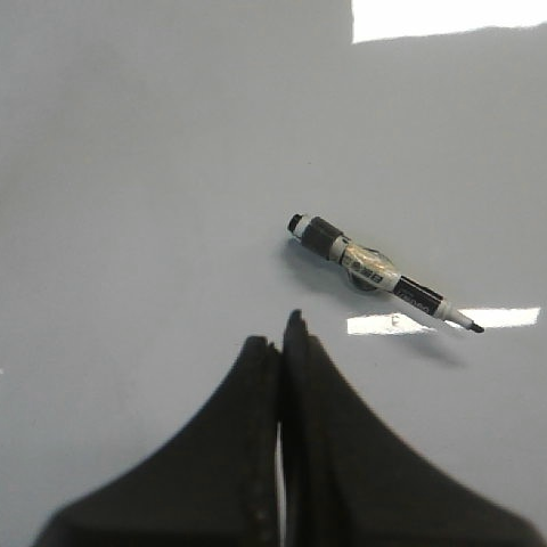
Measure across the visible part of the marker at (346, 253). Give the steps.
True span ~ 11.8 cm
Edges: (293, 216), (444, 322)
Span in the image = sqrt((444 - 293)**2 + (322 - 216)**2) = 184 px
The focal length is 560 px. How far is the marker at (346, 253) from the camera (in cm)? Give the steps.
Depth = focal length * true span / span in the image = 560 * 11.8 / 184 = 35.9 cm
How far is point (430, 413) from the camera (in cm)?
35.9
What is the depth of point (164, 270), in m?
0.39
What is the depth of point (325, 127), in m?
0.41
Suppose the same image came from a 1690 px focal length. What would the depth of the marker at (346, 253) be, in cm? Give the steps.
Depth = focal length * true span / span in the image = 1690 * 11.8 / 184 = 108.4 cm
